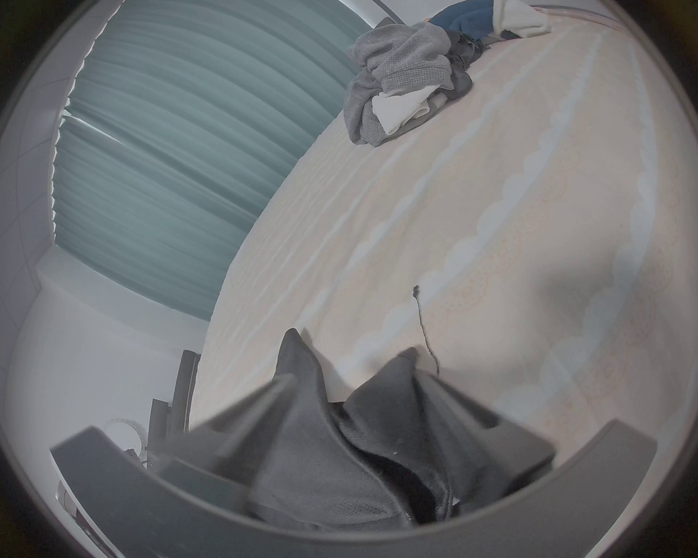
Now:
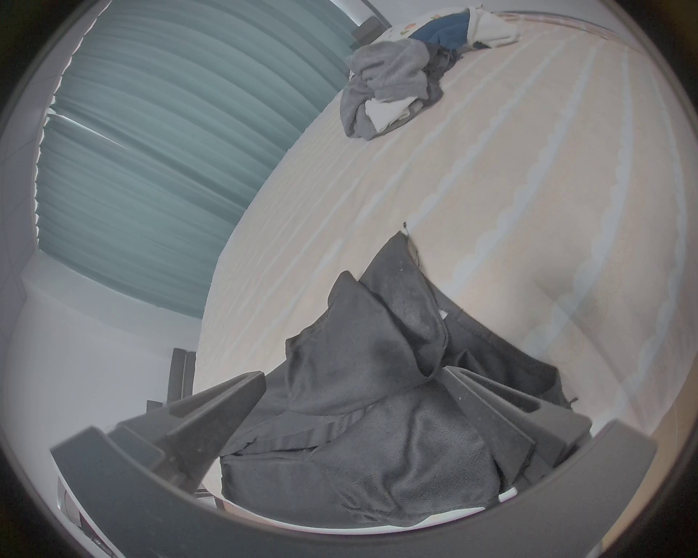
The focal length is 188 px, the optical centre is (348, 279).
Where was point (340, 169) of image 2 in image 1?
[341, 183]
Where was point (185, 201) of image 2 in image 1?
[197, 207]
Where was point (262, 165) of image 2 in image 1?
[274, 173]
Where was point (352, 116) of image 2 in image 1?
[357, 116]
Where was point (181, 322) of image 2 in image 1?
[191, 324]
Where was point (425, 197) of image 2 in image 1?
[455, 243]
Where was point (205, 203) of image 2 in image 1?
[217, 209]
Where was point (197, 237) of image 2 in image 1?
[209, 243]
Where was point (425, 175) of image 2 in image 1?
[455, 201]
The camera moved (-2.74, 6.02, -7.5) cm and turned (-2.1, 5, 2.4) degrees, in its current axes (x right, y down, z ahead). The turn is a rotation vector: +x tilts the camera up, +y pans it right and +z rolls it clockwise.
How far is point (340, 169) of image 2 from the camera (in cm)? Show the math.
In image 1: (341, 183)
Lens distortion: too large to triangulate
Estimated depth ≈ 35.3 cm
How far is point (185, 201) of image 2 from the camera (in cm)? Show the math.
In image 1: (197, 207)
Lens distortion: too large to triangulate
Estimated depth ≈ 116.5 cm
